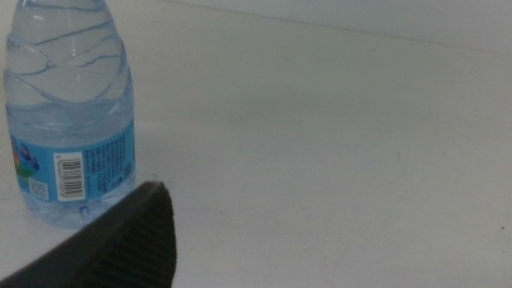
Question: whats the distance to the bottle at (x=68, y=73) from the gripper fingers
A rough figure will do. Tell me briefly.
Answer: Around 22cm to the bottle at (x=68, y=73).

